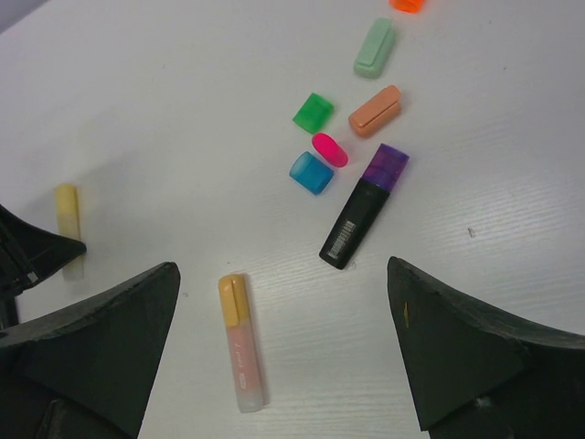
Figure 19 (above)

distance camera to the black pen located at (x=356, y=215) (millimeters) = 286
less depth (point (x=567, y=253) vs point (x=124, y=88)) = point (x=567, y=253)
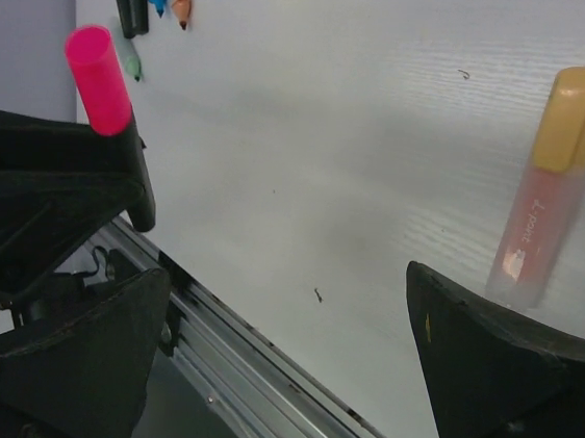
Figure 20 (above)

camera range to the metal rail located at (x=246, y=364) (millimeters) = 403
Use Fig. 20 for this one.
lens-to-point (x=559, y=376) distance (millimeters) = 60
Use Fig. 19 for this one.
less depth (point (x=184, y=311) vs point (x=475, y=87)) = point (x=475, y=87)
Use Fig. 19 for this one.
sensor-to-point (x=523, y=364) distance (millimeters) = 61
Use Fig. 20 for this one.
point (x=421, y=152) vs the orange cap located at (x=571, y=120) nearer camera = orange cap located at (x=571, y=120)
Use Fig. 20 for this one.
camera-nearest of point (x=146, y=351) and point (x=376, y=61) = point (x=146, y=351)
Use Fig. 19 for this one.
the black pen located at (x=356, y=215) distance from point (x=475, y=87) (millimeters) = 134
